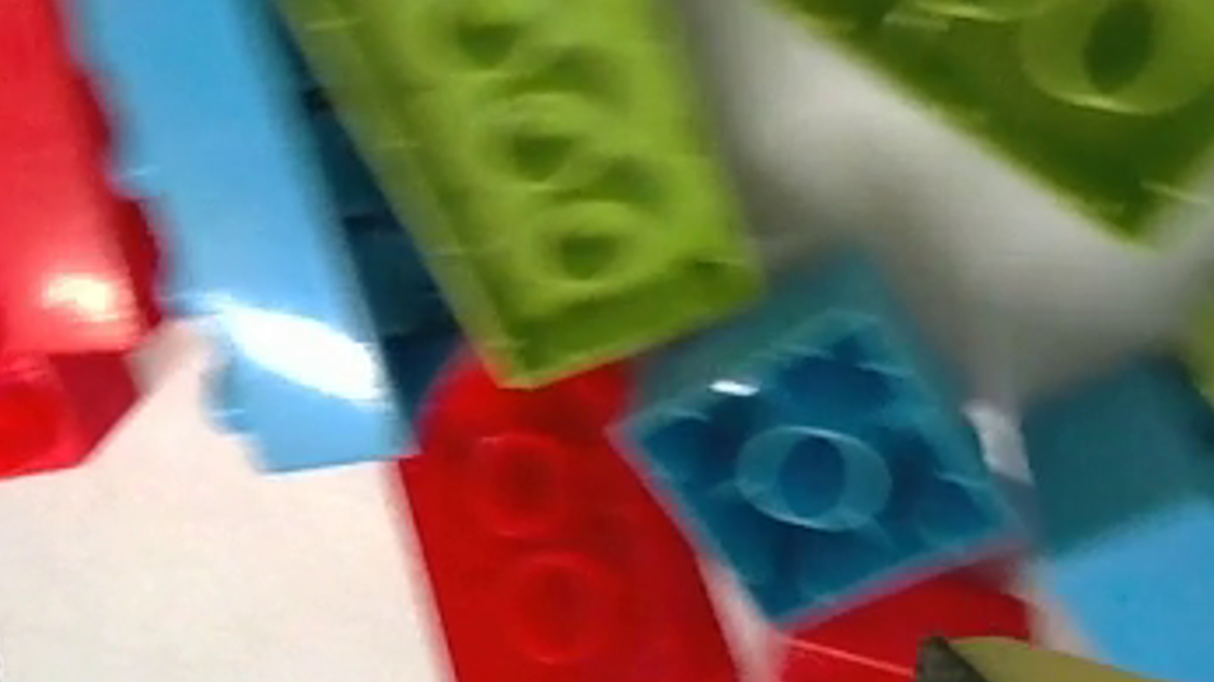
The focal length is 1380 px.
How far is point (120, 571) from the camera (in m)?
0.219
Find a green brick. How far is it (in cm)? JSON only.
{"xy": [477, 8], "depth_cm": 14.1}
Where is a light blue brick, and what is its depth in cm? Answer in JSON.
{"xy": [802, 431], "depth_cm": 15.4}
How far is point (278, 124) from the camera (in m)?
0.147
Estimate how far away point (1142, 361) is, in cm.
16.0
